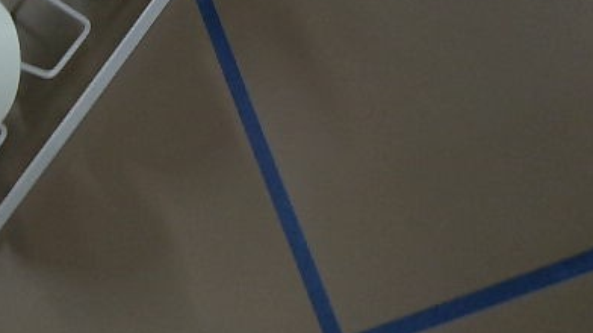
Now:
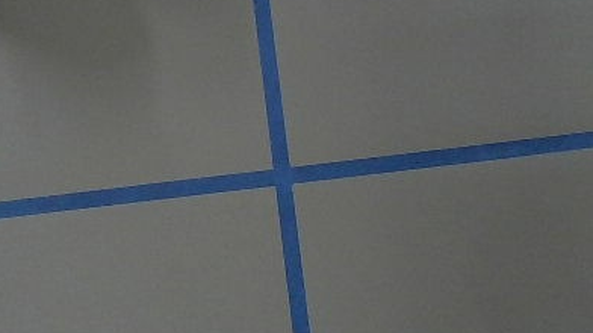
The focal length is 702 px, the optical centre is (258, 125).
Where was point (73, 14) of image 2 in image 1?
[93, 230]
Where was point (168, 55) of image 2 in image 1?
[191, 247]
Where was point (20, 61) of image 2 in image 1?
[55, 290]
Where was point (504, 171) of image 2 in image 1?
[591, 287]
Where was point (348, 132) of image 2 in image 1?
[397, 284]
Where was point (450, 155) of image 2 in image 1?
[520, 283]
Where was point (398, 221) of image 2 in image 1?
out of view
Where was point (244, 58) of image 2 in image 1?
[266, 231]
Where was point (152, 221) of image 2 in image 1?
out of view
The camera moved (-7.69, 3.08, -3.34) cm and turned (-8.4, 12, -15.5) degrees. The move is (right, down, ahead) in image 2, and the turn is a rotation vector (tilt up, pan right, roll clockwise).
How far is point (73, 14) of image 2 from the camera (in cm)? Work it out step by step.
Same point in image 1: (93, 230)
Lens distortion: small
Without the rotation = (93, 230) rotated by (8.4, -12, 15.5) degrees = (-80, 59)
Disparity in x = -80 − 73 = -153 px
Pixels from centre = -80 − 258 = -338 px
Depth = (focal length × move right − pixels from centre × move ahead) / disparity = (702 × (-7.69) − (-338) × (-3.34)) / (-153) = (-5398.38 − 1128.92) / (-153) = -6527.3 / (-153) = 42.7 cm
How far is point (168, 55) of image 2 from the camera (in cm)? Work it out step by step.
Same point in image 1: (191, 247)
Lens distortion: small
Without the rotation = (191, 247) rotated by (8.4, -12, 15.5) degrees = (23, 104)
Disparity in x = 23 − 168 = -145 px
Pixels from centre = 23 − 258 = -235 px
Depth = (focal length × move right − pixels from centre × move ahead) / disparity = (702 × (-7.69) − (-235) × (-3.34)) / (-145) = (-5398.38 − 784.9) / (-145) = -6183.28 / (-145) = 42.6 cm
